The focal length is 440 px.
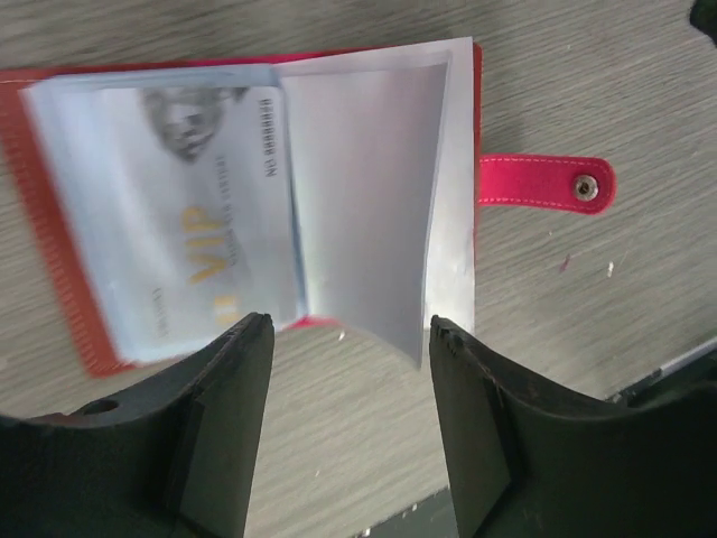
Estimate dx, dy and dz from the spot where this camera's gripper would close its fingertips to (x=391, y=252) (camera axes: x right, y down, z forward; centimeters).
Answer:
(1.6, -2.6, 2.3)

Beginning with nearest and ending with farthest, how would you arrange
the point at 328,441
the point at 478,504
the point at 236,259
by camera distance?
the point at 478,504
the point at 236,259
the point at 328,441

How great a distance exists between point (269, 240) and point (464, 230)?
0.251 feet

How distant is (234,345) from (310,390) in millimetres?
101

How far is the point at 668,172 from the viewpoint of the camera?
23.4 centimetres

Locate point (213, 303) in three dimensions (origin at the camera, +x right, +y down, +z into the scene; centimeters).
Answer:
(-5.3, 1.2, 16.1)

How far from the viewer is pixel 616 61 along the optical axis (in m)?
0.199

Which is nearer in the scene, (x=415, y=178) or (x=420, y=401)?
(x=415, y=178)

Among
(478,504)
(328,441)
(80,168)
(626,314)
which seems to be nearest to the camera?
(478,504)

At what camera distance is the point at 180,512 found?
0.071m

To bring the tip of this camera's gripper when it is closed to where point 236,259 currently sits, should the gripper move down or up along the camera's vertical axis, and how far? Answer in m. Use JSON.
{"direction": "up", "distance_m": 0.023}

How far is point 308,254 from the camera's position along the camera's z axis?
168 millimetres

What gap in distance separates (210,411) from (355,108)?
116 millimetres

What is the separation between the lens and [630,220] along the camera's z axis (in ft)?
0.779

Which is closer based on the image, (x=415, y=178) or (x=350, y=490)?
(x=415, y=178)

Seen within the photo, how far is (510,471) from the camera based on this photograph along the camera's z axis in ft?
0.238

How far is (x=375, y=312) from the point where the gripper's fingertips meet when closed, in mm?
32

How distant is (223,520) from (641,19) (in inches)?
9.83

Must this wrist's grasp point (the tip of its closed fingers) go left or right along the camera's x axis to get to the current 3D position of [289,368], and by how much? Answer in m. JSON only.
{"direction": "left", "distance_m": 0.028}

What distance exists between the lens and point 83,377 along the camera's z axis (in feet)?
0.540

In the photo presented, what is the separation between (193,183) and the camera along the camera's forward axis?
0.472 ft

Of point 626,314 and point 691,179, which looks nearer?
point 691,179

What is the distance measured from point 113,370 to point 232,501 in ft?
0.310

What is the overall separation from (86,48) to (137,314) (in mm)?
85

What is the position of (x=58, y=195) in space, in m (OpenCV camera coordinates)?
(-0.096, -0.024, 0.139)

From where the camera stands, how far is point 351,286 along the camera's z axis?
0.177 metres

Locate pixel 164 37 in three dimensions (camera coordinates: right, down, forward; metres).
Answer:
(-0.062, -0.074, 0.137)
